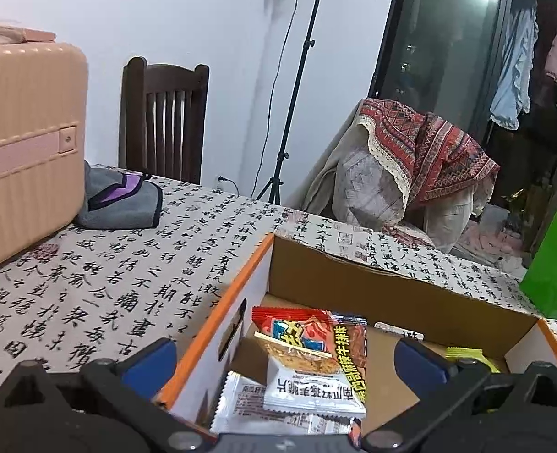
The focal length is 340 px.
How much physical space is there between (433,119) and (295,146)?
30.29 inches

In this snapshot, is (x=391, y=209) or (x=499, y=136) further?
(x=499, y=136)

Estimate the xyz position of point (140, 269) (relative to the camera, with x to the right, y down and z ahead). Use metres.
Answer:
(-0.152, 0.046, 0.355)

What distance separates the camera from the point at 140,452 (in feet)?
0.16

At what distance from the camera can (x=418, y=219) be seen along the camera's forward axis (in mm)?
1166

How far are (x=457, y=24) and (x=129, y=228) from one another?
200.1cm

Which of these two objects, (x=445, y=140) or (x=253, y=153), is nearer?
(x=445, y=140)

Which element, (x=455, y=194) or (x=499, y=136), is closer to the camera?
(x=455, y=194)

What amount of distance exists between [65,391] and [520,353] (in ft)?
1.36

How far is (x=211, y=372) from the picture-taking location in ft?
0.68

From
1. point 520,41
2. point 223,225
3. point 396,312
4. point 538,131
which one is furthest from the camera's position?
point 538,131

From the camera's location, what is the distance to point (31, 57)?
24.2 centimetres

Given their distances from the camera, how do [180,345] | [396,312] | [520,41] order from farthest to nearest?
[520,41], [396,312], [180,345]

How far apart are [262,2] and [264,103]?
0.53 meters

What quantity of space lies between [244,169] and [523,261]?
2809 mm

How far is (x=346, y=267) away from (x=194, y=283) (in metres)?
0.16

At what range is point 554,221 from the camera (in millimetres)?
466

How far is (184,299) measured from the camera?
32.7 cm

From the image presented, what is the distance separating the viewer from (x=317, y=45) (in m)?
1.49

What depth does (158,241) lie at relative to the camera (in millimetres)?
417

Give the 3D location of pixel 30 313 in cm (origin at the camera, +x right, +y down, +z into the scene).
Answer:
(-23.1, 7.5, 24.8)

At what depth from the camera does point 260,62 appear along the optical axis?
161.8 cm

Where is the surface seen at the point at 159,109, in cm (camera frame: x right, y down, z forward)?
(-30.1, -30.1, 80.3)
